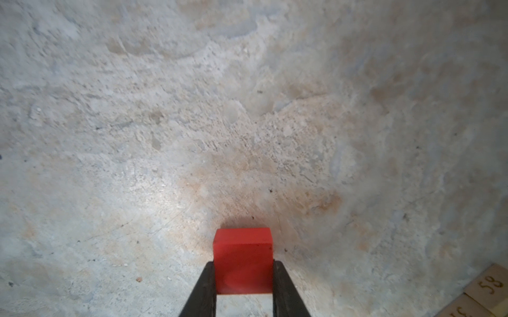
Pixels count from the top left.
Q1. Can you tell me how I should move the hand, sideways, vertically and forward or back, to get to the red block at pixel column 243, row 257?
A1. 0.0 in right, 0.5 in up, 0.1 in back

